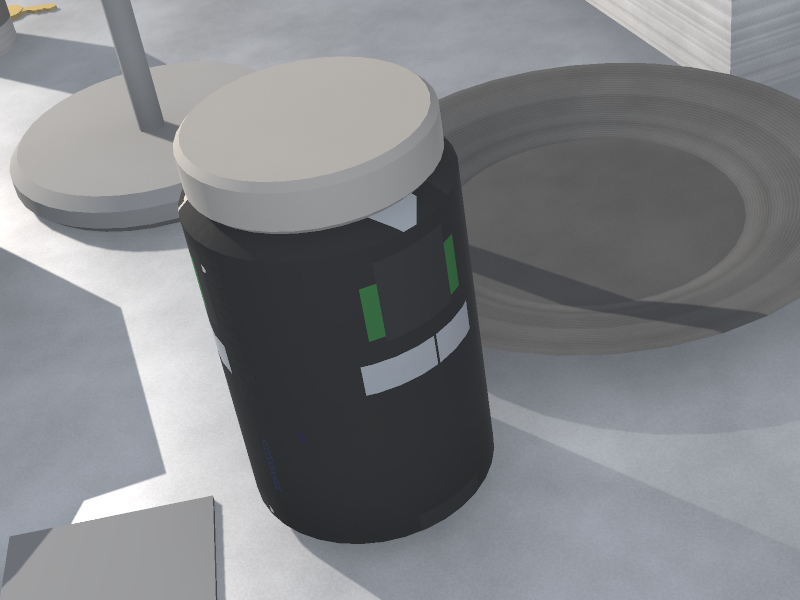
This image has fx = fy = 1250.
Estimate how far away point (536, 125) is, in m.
0.54
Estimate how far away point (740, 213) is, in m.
0.47
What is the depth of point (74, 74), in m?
0.67
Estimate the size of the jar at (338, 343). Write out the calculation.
Actual size ~ 13.9 cm
Endpoints: (302, 60), (364, 543)
Size in the image = sqrt((364 - 302)**2 + (543 - 60)**2) = 487 px
